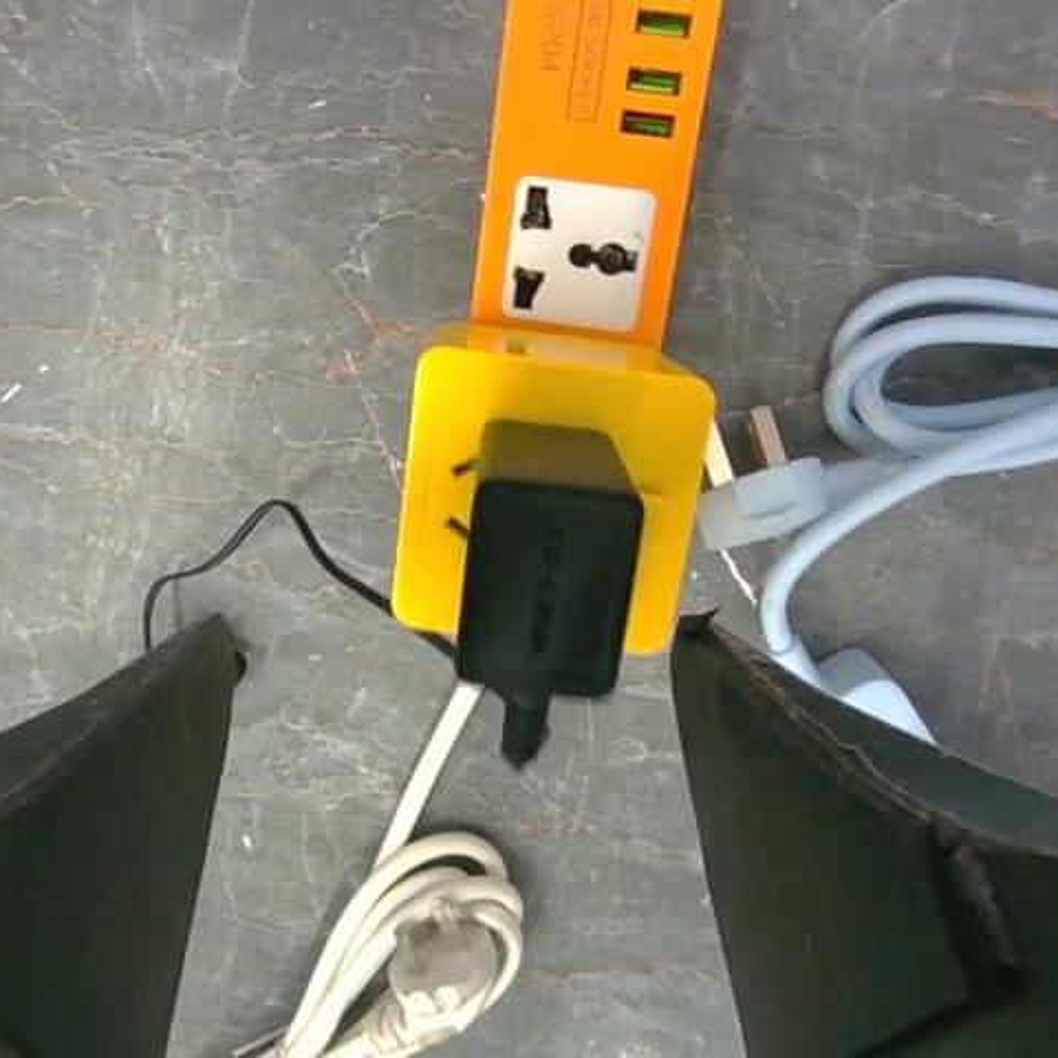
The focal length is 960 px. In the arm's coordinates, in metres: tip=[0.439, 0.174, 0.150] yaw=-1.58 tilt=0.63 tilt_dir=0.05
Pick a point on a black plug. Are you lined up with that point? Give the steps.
Black plug: pixel (547, 585)
Going straight down, the gripper lands at: (452, 639)
Offset right in the image ≈ 0.014 m
Offset up in the image ≈ 0.009 m
Image right, in the arm's axes = (cos(yaw), sin(yaw)) = (cos(-1.58), sin(-1.58)) = (-0.009, -1.000)
Image up, in the arm's axes = (-sin(yaw), cos(yaw)) = (1.000, -0.009)
Move = offset right × image right + offset up × image up = 0.014 × (-0.009, -1.000) + 0.009 × (1.000, -0.009) = (0.009, -0.014) m
Target = tip + move = (0.439, 0.174) + (0.009, -0.014) = (0.448, 0.160) m
Distance to move = √(0.009² + (-0.014)²) = 0.017 m
Lined up (within 0.02 m)? 0.017 < 0.02, so yes
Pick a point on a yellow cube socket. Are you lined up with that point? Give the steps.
Yellow cube socket: pixel (671, 486)
Going straight down, the gripper lands at: (452, 639)
Offset right in the image ≈ 0.041 m
Offset up in the image ≈ 0.014 m
Image right, in the arm's axes = (cos(yaw), sin(yaw)) = (cos(-1.58), sin(-1.58)) = (-0.009, -1.000)
Image up, in the arm's axes = (-sin(yaw), cos(yaw)) = (1.000, -0.009)
Move = offset right × image right + offset up × image up = 0.041 × (-0.009, -1.000) + 0.014 × (1.000, -0.009) = (0.014, -0.041) m
Target = tip + move = (0.439, 0.174) + (0.014, -0.041) = (0.453, 0.133) m
Distance to move = √(0.014² + (-0.041)²) = 0.043 m
Lined up (within 0.02 m)? 0.043 ≥ 0.02, so no
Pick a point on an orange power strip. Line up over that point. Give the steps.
Orange power strip: pixel (591, 122)
Going straight down, the gripper lands at: (452, 639)
Offset right in the image ≈ 0.027 m
Offset up in the image ≈ 0.090 m
Image right, in the arm's axes = (cos(yaw), sin(yaw)) = (cos(-1.58), sin(-1.58)) = (-0.009, -1.000)
Image up, in the arm's axes = (-sin(yaw), cos(yaw)) = (1.000, -0.009)
Move = offset right × image right + offset up × image up = 0.027 × (-0.009, -1.000) + 0.090 × (1.000, -0.009) = (0.090, -0.028) m
Target = tip + move = (0.439, 0.174) + (0.090, -0.028) = (0.529, 0.146) m
Distance to move = √(0.090² + (-0.028)²) = 0.094 m
Lined up before moving (within 0.02 m)? 0.094 ≥ 0.02, so no
